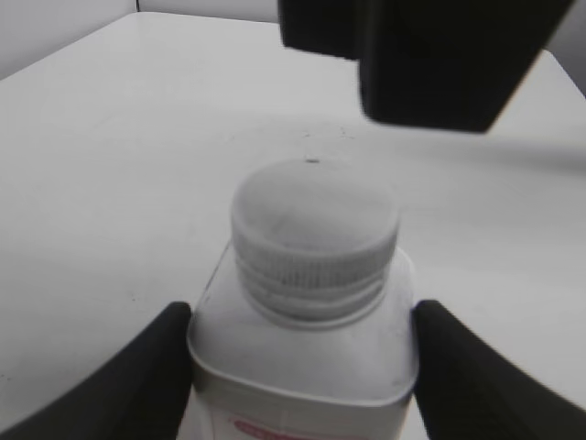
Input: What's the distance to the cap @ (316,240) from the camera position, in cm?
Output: 9.4 centimetres
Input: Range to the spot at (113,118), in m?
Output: 0.384 metres
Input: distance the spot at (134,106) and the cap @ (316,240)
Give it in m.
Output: 0.356 metres
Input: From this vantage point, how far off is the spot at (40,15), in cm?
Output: 51.0 centimetres
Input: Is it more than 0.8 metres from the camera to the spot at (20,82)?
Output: no
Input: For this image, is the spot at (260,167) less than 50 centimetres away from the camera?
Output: yes
